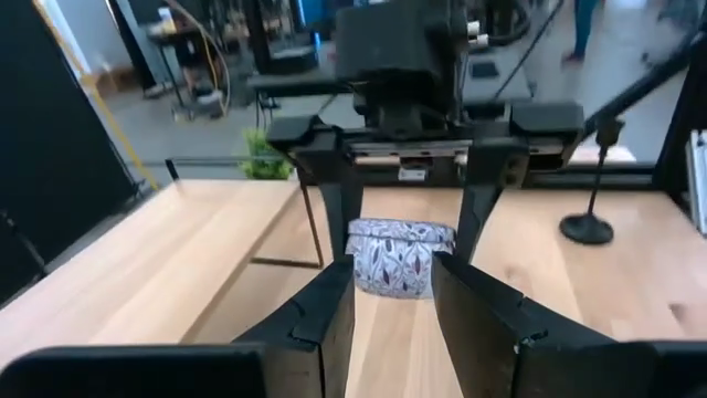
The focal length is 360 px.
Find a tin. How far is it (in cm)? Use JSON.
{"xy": [399, 257], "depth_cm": 18.0}
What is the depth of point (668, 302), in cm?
40.6
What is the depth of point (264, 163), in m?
0.580
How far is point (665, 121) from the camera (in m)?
0.587
